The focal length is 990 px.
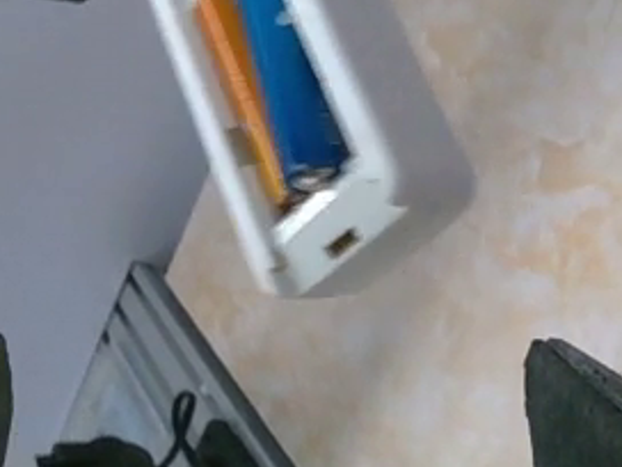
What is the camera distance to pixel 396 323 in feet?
1.86

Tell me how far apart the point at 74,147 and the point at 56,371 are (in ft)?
0.69

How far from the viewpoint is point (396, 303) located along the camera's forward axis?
572mm

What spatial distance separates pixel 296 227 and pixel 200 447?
56.3cm

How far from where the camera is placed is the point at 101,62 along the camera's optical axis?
2.515ft

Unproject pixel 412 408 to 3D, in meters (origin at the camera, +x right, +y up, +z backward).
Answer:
(0.055, -0.095, -0.543)

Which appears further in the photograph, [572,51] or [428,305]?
[428,305]

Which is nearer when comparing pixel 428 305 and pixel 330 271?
pixel 330 271

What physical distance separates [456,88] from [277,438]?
250 mm

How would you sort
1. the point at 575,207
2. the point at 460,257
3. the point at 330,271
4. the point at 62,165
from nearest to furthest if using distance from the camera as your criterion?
the point at 330,271
the point at 575,207
the point at 460,257
the point at 62,165

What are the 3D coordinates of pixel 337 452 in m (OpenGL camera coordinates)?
(0.015, -0.129, -0.589)

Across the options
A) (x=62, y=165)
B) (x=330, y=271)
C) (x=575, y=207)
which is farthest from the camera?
(x=62, y=165)

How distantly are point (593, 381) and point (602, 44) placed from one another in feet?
1.30

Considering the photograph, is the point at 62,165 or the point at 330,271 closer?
the point at 330,271

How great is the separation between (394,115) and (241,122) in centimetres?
3.1

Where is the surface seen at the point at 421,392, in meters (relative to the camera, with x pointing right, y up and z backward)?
(0.060, -0.086, -0.541)

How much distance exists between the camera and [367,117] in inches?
5.66

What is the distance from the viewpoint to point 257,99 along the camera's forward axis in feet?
0.53

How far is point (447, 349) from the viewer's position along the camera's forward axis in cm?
53.2

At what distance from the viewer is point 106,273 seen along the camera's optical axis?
852 mm

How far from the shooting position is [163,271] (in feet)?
2.85

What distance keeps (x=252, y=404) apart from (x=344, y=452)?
0.347 ft

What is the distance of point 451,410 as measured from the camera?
52.0 cm
